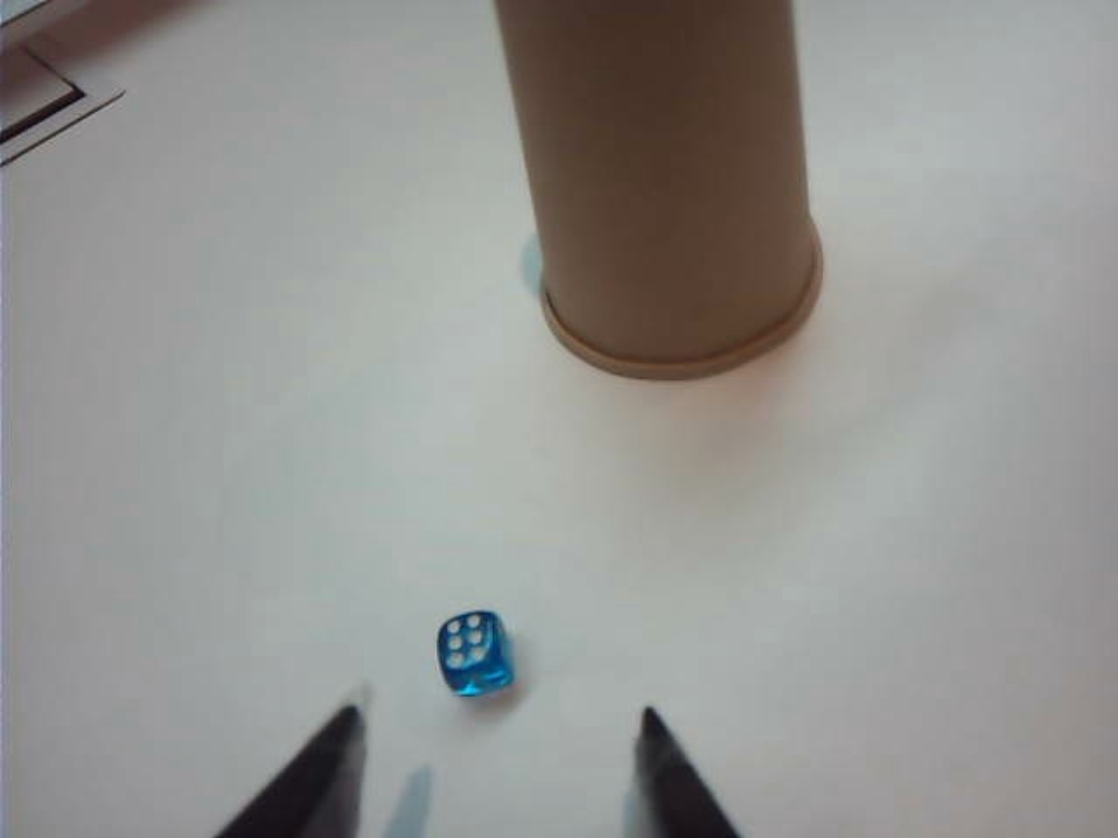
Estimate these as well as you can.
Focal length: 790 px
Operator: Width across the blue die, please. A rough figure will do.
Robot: 13 mm
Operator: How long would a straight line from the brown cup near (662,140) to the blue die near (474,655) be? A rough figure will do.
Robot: 100 mm
